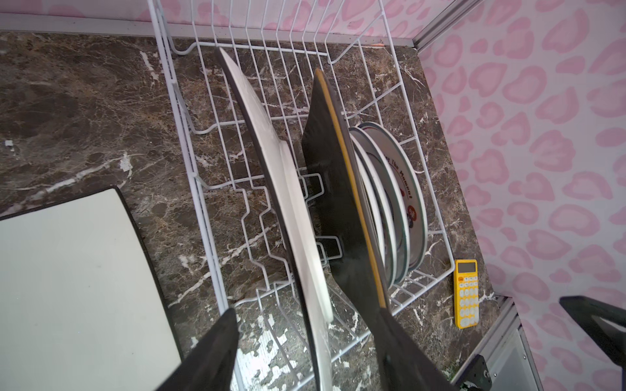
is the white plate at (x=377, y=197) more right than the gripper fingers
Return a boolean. True
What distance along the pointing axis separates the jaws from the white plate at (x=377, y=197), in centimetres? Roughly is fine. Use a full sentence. Moving straight along its axis, the tool tip reaches the level of the white plate at (x=377, y=197) after 11 cm.
